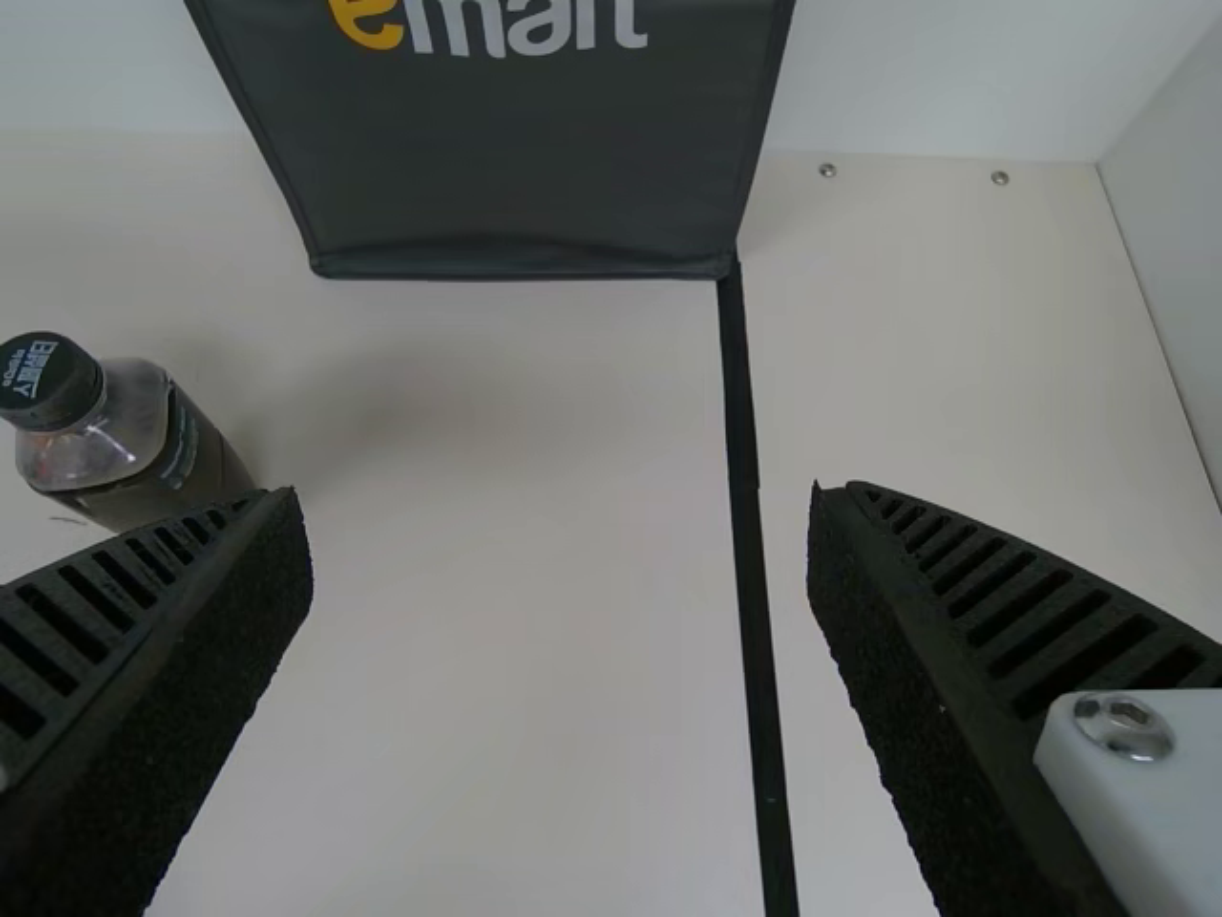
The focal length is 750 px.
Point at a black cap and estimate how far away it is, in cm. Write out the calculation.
Pixel: (48, 377)
Opposite edges: (51, 333), (51, 428)
Apparent size = 428 - 333 = 95 px
Actual size ≈ 4.0 cm
Depth = focal length * actual size / apparent size = 750 * 4.0 / 95 = 31.6 cm
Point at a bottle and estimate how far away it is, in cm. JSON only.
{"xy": [117, 444], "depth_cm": 32.9}
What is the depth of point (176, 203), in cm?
54.9
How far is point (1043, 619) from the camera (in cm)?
8.0
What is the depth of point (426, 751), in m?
0.40
